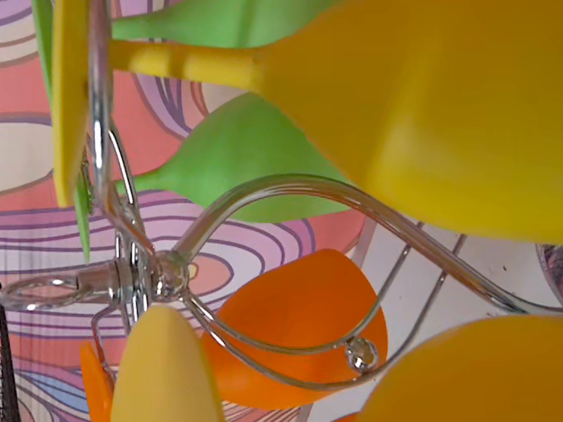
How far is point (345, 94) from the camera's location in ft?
0.473

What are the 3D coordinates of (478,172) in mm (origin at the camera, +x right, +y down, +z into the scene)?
(48, -9, 147)

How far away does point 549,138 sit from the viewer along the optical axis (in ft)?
0.467

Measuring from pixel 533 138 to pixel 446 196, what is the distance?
0.079 ft

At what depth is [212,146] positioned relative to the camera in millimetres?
314

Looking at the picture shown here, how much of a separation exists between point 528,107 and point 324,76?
4.9cm

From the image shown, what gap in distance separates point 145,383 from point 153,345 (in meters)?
0.010

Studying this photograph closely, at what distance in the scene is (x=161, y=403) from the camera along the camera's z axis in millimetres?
117

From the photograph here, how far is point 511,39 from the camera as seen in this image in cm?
13.8

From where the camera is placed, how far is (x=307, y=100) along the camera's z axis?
14.7 centimetres

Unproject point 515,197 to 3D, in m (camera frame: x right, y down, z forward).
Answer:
(0.058, -0.003, 0.150)

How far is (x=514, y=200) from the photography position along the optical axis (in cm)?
15.1

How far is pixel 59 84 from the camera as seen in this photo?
107 mm

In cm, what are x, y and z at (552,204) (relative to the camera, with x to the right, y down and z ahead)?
(6.7, -0.2, 15.1)

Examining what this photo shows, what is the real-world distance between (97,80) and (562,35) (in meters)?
0.109

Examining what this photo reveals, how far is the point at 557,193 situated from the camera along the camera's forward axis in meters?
0.149
